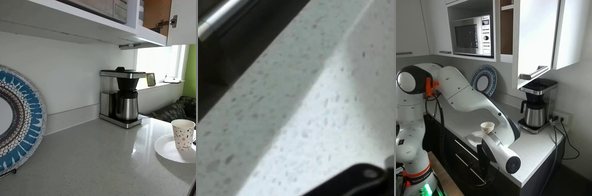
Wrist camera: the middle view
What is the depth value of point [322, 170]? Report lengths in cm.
approx. 16.3 cm
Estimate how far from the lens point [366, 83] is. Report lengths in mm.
approx. 194 mm
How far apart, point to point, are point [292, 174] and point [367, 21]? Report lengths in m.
approx. 0.090 m
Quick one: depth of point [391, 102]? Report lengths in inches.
approx. 9.0 in
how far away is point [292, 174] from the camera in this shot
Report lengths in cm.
approx. 14.4 cm
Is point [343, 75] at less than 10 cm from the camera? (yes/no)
no
